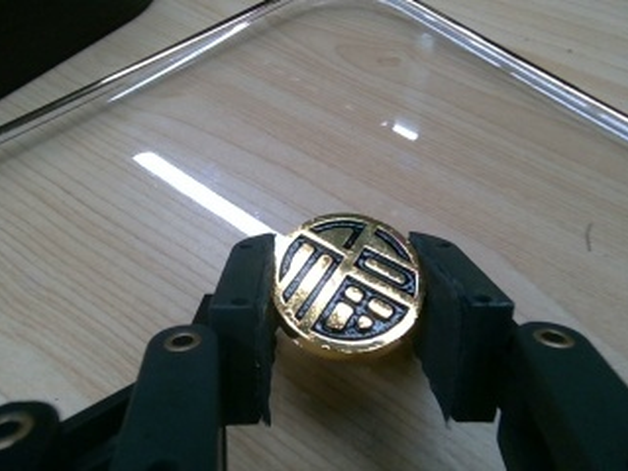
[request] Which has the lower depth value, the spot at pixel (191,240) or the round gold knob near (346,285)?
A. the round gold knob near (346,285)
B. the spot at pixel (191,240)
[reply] A. the round gold knob near (346,285)
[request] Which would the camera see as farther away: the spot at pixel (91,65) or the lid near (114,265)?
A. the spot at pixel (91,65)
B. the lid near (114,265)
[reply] A. the spot at pixel (91,65)
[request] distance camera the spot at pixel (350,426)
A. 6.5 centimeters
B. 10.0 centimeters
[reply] B. 10.0 centimeters
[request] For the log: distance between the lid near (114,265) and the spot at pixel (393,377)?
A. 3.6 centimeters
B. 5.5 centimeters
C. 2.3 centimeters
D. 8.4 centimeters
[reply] D. 8.4 centimeters
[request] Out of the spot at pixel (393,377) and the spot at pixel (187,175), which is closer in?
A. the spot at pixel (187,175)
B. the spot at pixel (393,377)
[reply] B. the spot at pixel (393,377)
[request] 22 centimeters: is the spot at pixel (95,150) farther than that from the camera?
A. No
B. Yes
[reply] A. No
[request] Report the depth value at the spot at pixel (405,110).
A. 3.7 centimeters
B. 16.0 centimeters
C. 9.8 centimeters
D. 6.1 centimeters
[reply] B. 16.0 centimeters
